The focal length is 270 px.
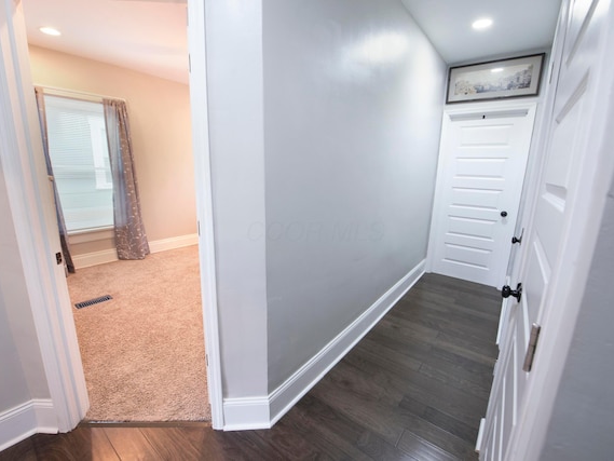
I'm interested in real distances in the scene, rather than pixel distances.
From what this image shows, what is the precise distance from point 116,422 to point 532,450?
1.87m

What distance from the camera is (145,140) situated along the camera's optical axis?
397 centimetres

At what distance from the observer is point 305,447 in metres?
1.35

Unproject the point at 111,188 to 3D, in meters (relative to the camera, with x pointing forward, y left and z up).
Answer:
(3.74, 2.65, 0.57)

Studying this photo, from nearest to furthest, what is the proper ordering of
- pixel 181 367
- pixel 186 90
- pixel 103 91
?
1. pixel 181 367
2. pixel 103 91
3. pixel 186 90

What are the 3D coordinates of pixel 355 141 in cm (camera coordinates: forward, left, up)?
(176, -32, 58)

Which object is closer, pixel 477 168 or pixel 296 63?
pixel 296 63

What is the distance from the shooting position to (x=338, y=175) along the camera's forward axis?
1.66 m

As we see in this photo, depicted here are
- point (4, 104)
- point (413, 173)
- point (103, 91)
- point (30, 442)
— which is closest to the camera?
point (4, 104)

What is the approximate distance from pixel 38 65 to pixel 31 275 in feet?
10.4

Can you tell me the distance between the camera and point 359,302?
2171mm

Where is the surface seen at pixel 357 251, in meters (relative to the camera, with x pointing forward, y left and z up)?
(2.02, -0.39, -0.16)

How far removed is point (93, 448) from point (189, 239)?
12.0 ft

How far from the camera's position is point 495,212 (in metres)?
3.15

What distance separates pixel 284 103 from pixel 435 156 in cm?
273

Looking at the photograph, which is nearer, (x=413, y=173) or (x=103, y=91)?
(x=413, y=173)

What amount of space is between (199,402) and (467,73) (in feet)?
13.3

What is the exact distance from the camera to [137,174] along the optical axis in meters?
3.96

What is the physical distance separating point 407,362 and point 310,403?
80 cm

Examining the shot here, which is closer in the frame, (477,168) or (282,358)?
(282,358)

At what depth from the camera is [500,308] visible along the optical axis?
8.94 ft

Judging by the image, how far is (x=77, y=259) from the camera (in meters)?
3.59

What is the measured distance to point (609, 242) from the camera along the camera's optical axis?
0.32 m
